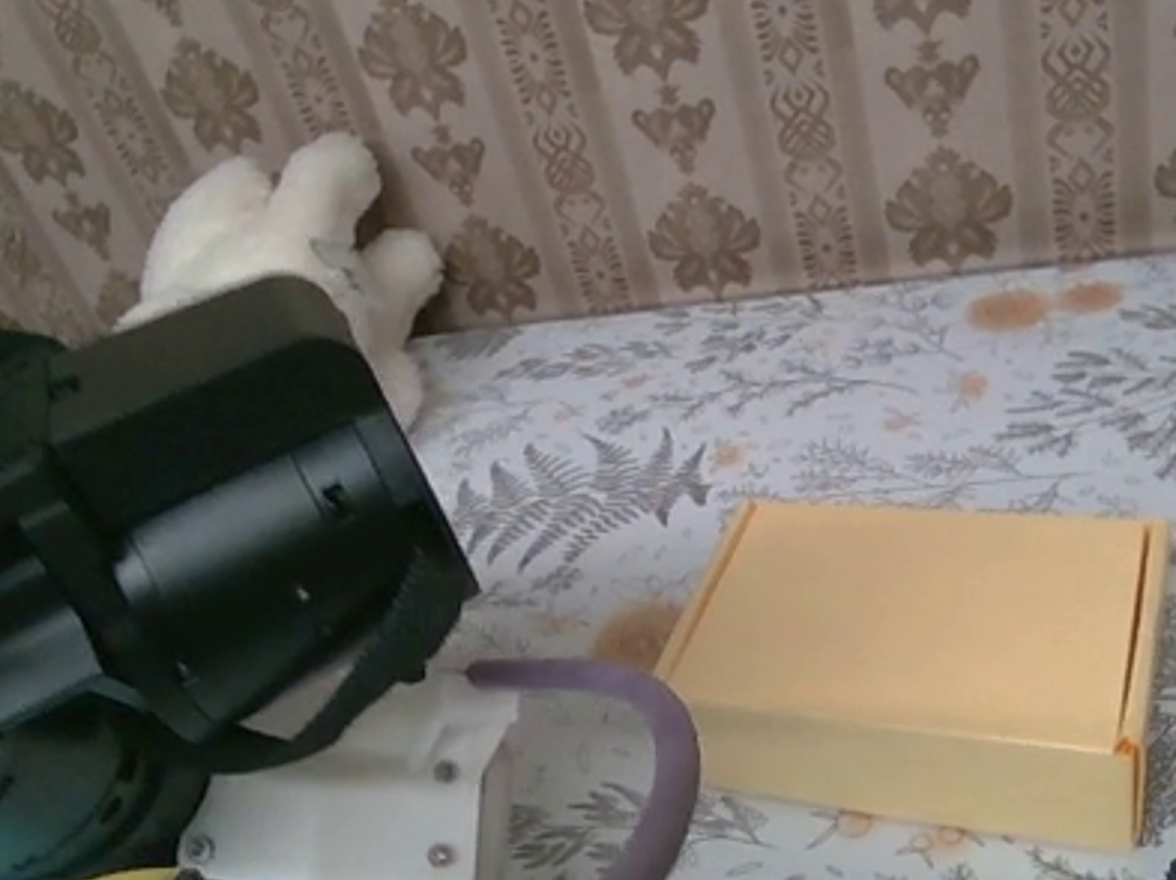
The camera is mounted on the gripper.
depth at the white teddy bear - 64 centimetres
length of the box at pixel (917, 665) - 15 centimetres
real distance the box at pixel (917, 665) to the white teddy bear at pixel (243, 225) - 46 centimetres
